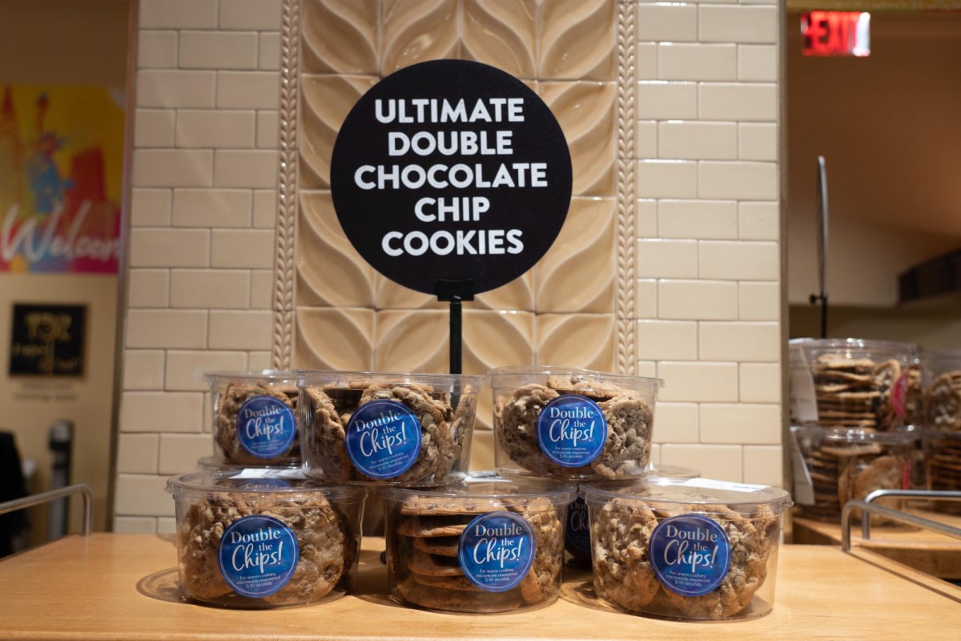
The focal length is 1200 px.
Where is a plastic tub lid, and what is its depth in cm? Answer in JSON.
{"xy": [690, 494], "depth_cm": 102.3}
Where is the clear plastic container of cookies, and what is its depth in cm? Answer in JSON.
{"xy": [686, 548], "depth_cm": 94.2}
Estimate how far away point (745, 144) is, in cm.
138.9
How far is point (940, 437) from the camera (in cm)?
147.6
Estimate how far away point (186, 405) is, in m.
1.368
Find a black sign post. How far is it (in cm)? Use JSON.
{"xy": [452, 182], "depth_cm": 114.8}
